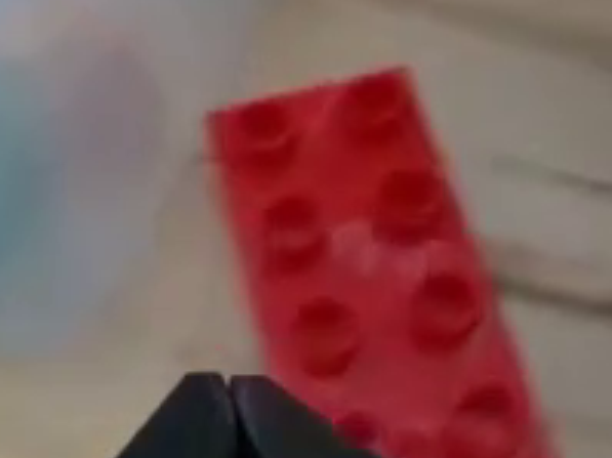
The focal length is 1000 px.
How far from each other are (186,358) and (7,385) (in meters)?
0.03

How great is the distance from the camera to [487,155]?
17.3 cm

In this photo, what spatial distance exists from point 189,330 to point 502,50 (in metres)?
0.07

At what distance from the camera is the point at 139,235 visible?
164 millimetres

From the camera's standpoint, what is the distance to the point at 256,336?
6.14 inches

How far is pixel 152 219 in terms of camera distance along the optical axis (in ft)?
0.55

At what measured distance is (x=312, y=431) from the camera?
0.09m

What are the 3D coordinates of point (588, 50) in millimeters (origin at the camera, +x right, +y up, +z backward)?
(47, 31, -183)

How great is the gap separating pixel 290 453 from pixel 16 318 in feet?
0.27

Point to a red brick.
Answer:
[373,287]

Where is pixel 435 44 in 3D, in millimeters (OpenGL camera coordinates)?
(22, 32, -184)

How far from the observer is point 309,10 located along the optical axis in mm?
188

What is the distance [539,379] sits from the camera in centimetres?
15.5

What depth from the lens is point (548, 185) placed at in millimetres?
171
